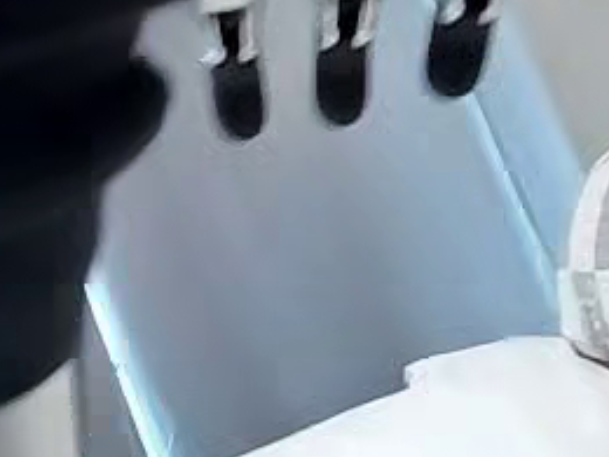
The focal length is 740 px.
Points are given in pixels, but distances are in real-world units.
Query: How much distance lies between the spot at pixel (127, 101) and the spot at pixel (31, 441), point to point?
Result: 0.032 m
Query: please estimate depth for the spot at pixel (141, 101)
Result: 0.066 m
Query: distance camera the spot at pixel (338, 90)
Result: 0.212 m
